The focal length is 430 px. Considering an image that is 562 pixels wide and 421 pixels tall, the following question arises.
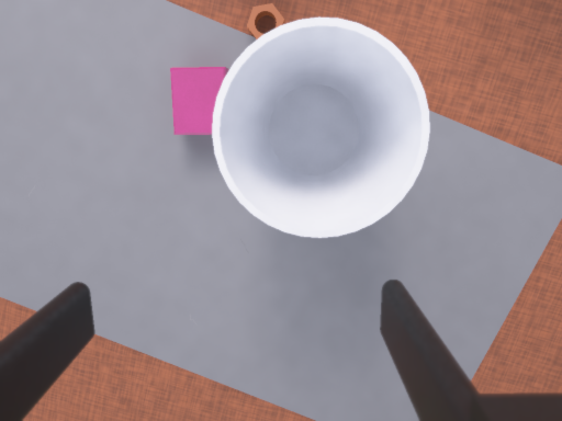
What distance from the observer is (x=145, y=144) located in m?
0.27

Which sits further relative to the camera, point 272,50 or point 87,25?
point 87,25

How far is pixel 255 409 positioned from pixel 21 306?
0.18 meters

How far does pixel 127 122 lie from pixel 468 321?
0.851ft

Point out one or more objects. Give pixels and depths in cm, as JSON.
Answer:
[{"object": "block", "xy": [195, 98], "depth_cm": 24.7}, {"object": "nut", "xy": [261, 12], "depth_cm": 24.8}, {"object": "cup", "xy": [321, 127], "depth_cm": 26.3}]

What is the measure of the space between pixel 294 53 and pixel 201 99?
0.07 m

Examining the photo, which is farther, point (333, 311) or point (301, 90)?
point (333, 311)

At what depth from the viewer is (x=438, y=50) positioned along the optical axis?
0.26m

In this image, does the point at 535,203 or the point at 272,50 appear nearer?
the point at 272,50

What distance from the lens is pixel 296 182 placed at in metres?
0.25

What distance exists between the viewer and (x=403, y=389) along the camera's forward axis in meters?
0.30

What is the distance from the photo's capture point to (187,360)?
0.30m

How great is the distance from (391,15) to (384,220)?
0.409 ft

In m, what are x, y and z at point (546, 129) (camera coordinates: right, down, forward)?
(0.163, -0.050, 0.262)

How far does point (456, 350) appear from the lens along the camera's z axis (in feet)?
0.96

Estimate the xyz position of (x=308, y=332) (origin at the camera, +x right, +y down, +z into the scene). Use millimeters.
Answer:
(19, 84, 294)

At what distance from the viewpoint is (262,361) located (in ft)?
0.98

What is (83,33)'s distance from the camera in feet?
0.86
